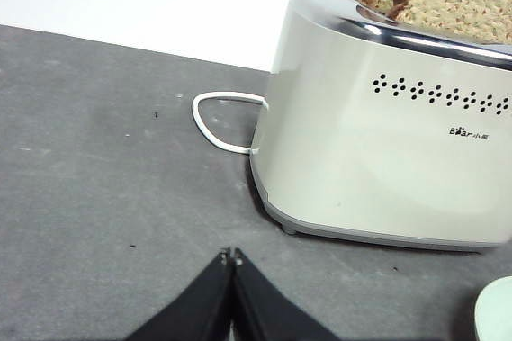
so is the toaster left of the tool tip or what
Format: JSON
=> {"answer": false}
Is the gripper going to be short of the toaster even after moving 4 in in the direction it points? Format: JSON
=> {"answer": true}
